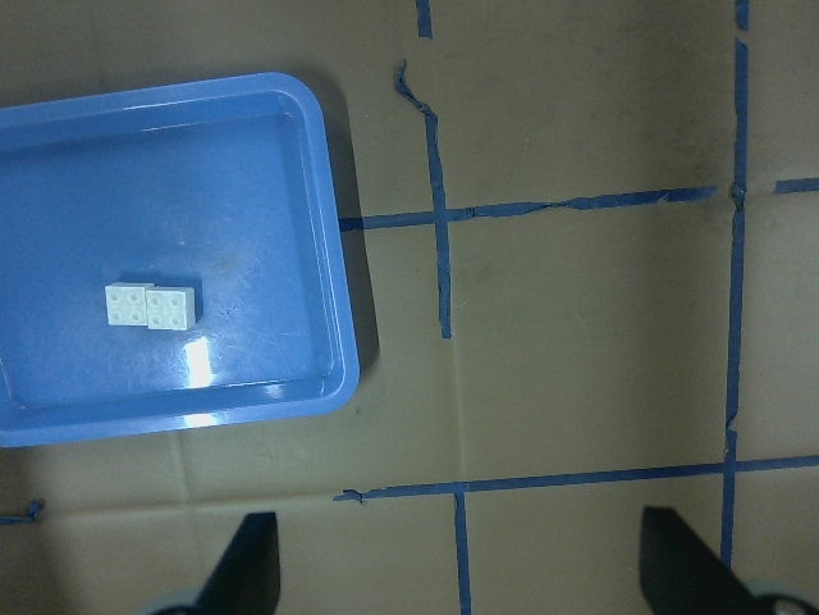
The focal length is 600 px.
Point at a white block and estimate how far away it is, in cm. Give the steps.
Pixel: (172, 310)
Edges: (147, 308), (193, 308)
Span in the image = 193 - 147 = 46 px
Physical span ~ 3.6 cm
Depth = focal length * physical span / span in the image = 600 * 3.6 / 46 = 47.0 cm
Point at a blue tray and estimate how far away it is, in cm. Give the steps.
Pixel: (188, 185)
Edges: (145, 90), (181, 426)
Span in the image = sqrt((181 - 145)**2 + (426 - 90)**2) = 338 px
Physical span ~ 26.1 cm
Depth = focal length * physical span / span in the image = 600 * 26.1 / 338 = 46.3 cm
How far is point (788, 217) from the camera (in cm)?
47.0
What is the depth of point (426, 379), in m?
0.51
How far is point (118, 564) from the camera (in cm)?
54.9
